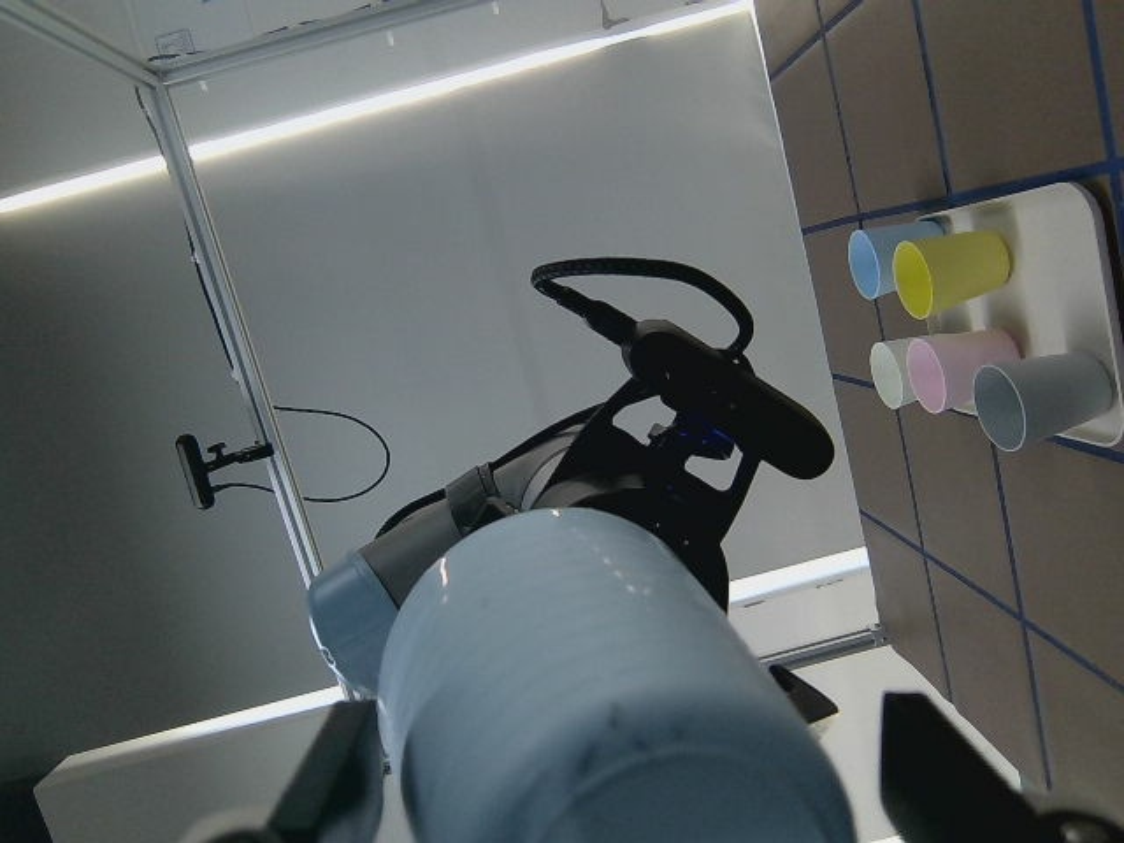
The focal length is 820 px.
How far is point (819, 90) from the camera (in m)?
1.092
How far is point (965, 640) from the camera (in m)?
1.089
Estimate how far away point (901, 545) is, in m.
1.230
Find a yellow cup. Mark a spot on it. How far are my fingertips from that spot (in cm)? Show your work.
Where the fingertips would meet: pixel (625, 715), depth: about 16.0 cm
Yellow cup: pixel (945, 271), depth: about 75.2 cm
Forward = object depth - fingertip depth = 75.2 - 16.0 = 59.2 cm
Right of the fingertips: about 33.8 cm
Down from the fingertips: about -19.6 cm
Total distance = sqrt(forward^2 + right^2 + down^2) = sqrt(59.2^2 + 33.8^2 + (-19.6)^2) = 70.9 cm
